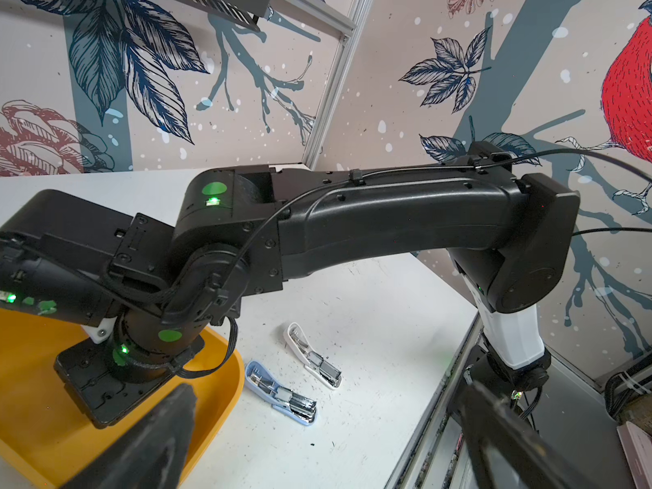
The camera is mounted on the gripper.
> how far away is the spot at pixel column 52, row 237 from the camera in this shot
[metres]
About 0.151m.
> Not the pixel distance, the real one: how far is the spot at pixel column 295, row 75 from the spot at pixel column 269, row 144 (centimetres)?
approx 20.5cm
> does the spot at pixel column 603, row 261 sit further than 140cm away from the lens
no
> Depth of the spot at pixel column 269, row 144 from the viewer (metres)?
Depth: 0.879m.
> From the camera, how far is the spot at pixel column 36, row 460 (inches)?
Depth: 9.7in.
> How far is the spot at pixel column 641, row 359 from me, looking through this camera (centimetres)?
I'd say 58.8cm.
